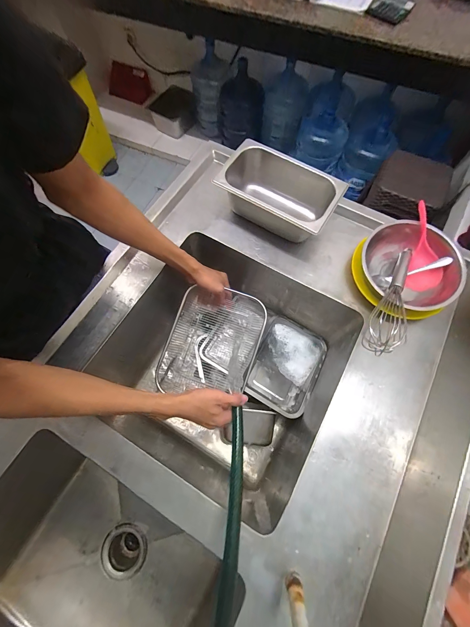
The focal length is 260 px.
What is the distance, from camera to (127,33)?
169.8cm

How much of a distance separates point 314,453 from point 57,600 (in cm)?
73.3

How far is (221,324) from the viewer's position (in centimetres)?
78.3

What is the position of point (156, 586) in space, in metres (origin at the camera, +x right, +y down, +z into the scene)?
(-0.194, 0.675, 0.638)

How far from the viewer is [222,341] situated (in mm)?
769

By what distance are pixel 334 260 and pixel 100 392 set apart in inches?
21.78

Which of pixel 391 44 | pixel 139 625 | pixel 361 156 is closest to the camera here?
pixel 139 625

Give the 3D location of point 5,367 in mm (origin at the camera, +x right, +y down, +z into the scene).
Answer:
(-320, 75, 360)

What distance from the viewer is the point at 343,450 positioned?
47.1 cm

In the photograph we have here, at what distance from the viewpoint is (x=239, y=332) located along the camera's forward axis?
0.790 m

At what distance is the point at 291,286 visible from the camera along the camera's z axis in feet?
2.092

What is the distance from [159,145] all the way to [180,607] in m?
2.449

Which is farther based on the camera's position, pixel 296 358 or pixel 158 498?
pixel 296 358

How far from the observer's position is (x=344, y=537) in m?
0.425

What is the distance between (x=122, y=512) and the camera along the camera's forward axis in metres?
0.690

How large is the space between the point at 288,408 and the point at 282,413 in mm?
52

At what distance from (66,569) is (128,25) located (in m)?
2.693

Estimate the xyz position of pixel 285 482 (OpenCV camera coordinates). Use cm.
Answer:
(13.9, 46.1, 70.3)

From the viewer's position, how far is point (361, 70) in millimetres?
1012

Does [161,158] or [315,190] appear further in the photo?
[161,158]

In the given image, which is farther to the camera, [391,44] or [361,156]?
[361,156]

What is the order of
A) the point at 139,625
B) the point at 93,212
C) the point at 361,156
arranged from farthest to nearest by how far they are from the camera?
1. the point at 361,156
2. the point at 139,625
3. the point at 93,212

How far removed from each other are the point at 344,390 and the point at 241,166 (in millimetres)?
585
